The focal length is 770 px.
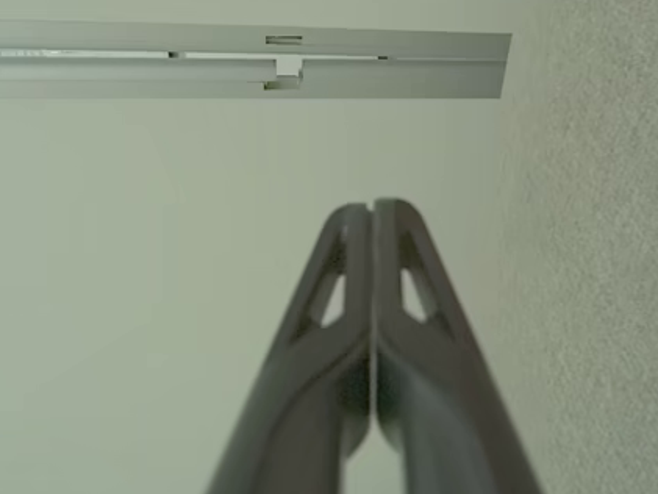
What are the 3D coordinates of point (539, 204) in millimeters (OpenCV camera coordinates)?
(94, -19, 345)

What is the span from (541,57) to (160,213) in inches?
22.33

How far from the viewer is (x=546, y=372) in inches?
13.29

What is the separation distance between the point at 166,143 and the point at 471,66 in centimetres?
31.7

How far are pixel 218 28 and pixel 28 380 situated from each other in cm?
51.2

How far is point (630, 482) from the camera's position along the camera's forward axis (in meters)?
0.264

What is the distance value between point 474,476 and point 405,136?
2.475 feet

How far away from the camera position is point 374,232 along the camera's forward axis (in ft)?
0.317

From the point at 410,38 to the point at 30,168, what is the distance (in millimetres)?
405

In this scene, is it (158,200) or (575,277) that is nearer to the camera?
(575,277)

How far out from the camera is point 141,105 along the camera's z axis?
75.7 centimetres

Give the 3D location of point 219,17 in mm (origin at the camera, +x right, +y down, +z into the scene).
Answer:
(-103, -216, 715)

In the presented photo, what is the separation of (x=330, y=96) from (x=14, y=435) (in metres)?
0.610

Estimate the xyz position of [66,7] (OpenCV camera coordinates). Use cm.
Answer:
(-24.2, -22.1, 69.9)

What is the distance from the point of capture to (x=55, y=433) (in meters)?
1.026

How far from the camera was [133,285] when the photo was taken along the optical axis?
0.896 meters

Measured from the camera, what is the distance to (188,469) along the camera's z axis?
1094mm

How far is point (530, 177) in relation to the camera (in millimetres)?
359

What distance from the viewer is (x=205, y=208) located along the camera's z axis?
839 millimetres
